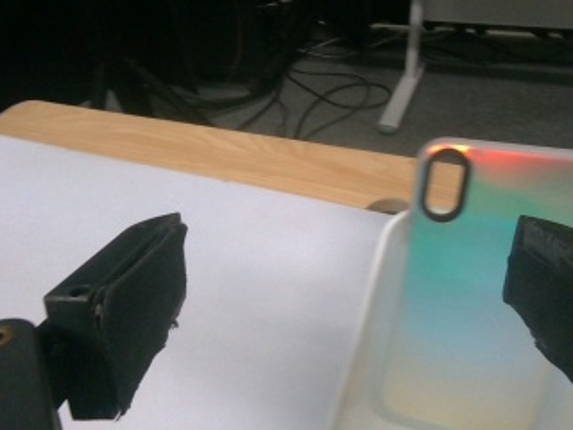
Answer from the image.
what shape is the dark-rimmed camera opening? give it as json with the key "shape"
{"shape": "oval"}
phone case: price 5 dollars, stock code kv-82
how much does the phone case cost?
the phone case costs 5 dollars.
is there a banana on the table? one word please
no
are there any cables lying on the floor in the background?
yes, dark cables
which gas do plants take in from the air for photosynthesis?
carbon dioxide
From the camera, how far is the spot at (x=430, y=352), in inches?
7.3 inches.
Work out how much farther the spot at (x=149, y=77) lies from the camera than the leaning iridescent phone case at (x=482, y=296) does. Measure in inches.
50.1 inches.
